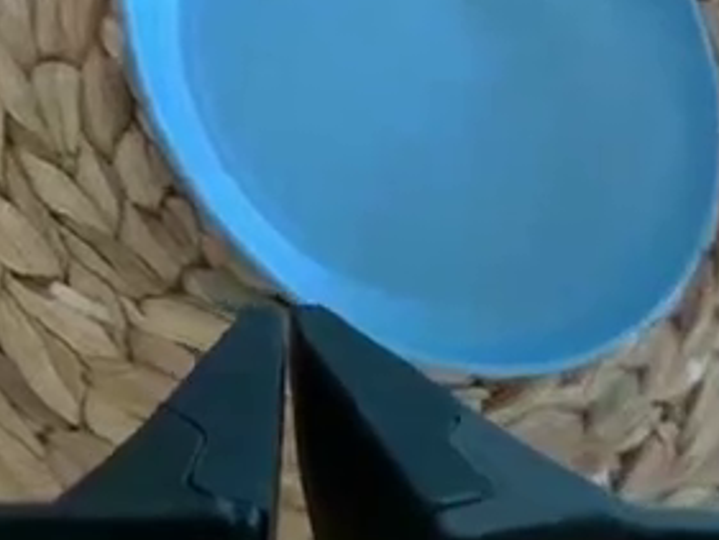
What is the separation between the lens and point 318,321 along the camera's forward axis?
0.330 feet

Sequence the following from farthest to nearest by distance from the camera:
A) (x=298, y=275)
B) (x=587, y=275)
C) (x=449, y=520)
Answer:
(x=587, y=275)
(x=298, y=275)
(x=449, y=520)

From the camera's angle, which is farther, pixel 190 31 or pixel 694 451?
pixel 694 451

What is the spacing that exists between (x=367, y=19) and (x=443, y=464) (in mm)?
217

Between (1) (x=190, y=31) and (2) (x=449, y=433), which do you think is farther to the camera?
(1) (x=190, y=31)

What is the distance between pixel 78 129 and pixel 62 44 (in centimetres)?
2.6

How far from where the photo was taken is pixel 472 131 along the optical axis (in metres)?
0.27

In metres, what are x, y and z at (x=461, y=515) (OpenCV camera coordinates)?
(0.007, 0.017, 0.060)

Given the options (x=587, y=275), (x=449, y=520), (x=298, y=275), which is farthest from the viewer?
(x=587, y=275)

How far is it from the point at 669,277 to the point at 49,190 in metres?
0.18

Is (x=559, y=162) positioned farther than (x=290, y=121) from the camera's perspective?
Yes

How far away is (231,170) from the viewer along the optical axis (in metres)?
0.22

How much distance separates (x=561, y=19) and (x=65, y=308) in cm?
19.6

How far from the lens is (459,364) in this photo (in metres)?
0.22

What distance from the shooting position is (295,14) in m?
0.25

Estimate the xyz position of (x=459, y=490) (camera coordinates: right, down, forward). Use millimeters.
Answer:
(7, 16, 65)

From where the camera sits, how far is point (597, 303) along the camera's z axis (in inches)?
10.02

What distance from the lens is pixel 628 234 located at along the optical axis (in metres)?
0.27

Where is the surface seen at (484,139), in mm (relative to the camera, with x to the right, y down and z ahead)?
(39, -42, 275)

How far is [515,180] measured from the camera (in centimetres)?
27.5

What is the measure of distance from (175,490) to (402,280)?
0.18 metres

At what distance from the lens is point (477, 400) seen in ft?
0.85

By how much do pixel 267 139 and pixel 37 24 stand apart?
7.3cm
